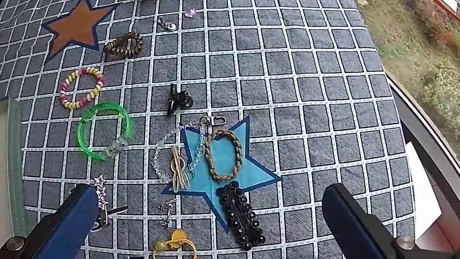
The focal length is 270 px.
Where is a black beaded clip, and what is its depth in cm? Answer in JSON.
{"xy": [245, 226], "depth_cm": 27.6}
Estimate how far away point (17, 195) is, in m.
0.282
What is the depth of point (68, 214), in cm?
8.4
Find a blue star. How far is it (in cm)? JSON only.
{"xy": [253, 175], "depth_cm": 30.5}
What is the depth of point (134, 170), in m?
0.313
